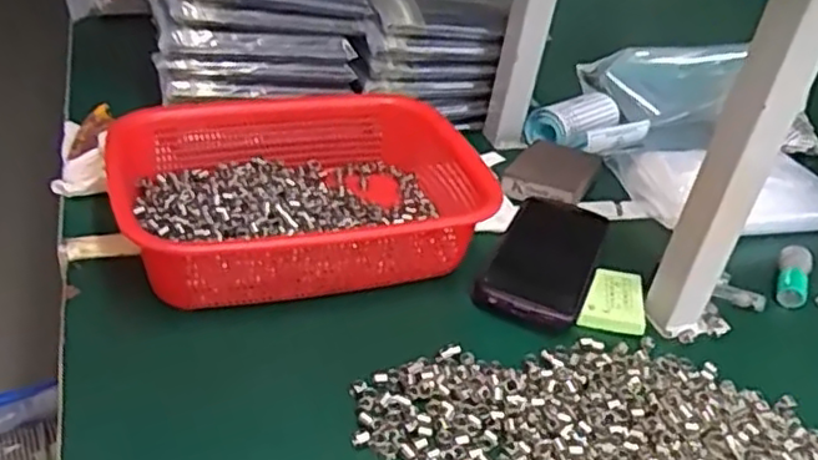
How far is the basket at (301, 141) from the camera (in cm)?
61.3
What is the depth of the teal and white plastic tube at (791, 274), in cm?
63.6
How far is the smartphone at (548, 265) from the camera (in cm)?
62.4
